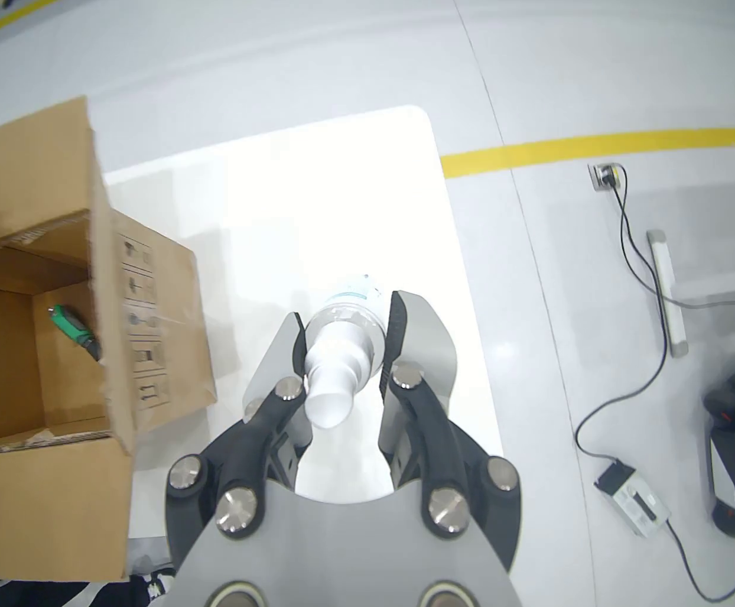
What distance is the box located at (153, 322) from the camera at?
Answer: Approximately 0.309 metres.
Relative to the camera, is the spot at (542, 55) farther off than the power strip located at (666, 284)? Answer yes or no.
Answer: Yes.
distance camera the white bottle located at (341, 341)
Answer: It's 0.100 metres away.
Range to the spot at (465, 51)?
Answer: Somewhere near 1.207 metres.
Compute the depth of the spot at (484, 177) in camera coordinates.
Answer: That's 1.120 metres.
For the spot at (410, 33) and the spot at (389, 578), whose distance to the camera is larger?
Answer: That would be the spot at (410, 33).
